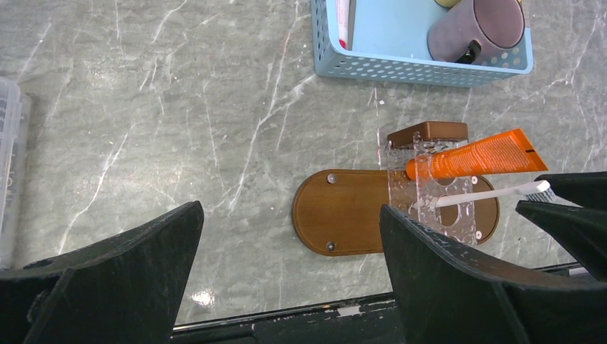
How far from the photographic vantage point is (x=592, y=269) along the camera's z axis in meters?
0.212

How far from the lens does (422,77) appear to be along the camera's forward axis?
1.367 feet

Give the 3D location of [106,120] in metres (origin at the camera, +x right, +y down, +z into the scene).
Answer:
(-0.203, -0.055, 0.317)

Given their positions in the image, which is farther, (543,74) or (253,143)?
(543,74)

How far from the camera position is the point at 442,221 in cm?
33.8

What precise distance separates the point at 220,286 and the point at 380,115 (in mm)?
295

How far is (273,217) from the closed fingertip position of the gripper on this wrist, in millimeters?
220

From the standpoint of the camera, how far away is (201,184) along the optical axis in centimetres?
34.2

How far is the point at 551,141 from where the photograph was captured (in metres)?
0.529

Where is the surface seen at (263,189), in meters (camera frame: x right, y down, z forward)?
(-0.046, 0.018, 0.363)

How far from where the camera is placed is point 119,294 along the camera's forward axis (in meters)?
0.082

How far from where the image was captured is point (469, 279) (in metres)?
0.070

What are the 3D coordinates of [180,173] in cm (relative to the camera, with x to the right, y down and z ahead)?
(-13.3, 0.0, 33.6)

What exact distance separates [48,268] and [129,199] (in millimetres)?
275

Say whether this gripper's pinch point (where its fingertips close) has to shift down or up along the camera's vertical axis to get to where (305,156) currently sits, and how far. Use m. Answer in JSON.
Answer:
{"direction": "up", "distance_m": 0.039}

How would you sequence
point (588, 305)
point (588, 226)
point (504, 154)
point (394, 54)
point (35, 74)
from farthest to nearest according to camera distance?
point (394, 54) > point (35, 74) > point (504, 154) > point (588, 226) > point (588, 305)

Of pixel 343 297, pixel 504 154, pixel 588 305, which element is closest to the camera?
pixel 588 305

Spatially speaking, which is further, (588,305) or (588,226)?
(588,226)

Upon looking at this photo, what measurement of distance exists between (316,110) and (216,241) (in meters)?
0.198

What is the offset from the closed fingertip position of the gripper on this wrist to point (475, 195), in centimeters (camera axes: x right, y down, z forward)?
(16.6, 0.2, 13.4)

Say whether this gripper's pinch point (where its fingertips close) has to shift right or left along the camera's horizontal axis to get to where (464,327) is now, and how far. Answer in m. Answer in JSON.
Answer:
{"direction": "right", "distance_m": 0.044}

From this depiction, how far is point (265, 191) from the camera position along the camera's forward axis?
1.194 ft

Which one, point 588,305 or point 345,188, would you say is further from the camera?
point 345,188

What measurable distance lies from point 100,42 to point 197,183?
0.585ft

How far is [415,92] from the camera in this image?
1.460 ft

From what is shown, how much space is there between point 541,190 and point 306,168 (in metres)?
0.234

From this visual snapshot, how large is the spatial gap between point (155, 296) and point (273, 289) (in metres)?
0.273
